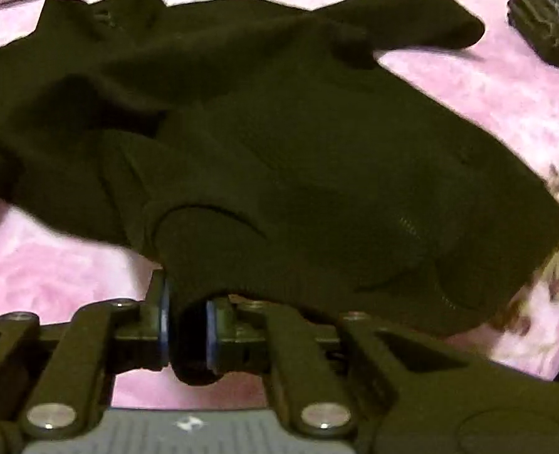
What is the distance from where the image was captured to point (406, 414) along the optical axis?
7.0cm

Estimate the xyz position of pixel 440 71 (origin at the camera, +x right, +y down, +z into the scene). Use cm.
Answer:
(23.3, -21.0, 61.7)

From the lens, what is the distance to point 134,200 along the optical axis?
1.073 ft

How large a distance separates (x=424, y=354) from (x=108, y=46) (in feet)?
1.82

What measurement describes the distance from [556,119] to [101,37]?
24.71 inches

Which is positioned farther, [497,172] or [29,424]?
[497,172]

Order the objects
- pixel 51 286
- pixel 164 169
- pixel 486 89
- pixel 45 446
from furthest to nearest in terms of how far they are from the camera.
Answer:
pixel 486 89, pixel 164 169, pixel 51 286, pixel 45 446

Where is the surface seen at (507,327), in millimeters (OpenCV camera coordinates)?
(177, 80, 328)

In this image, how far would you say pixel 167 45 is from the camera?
46.3 cm

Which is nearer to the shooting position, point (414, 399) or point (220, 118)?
point (414, 399)

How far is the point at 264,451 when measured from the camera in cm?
6.3

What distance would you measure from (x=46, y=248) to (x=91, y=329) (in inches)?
9.79

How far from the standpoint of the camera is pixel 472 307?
1.057 feet

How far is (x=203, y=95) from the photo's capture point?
0.48 meters

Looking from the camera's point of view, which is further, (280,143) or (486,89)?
(486,89)

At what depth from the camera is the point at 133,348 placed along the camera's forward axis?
0.10 metres

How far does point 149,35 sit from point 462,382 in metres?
0.60

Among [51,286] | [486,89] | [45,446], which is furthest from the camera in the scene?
[486,89]

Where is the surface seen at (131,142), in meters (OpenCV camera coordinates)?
(-0.120, -0.069, 0.372)

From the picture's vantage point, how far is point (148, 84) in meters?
0.44

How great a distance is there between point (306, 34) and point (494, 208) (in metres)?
0.33

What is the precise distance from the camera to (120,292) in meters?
0.29

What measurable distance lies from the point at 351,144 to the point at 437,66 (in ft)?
0.94
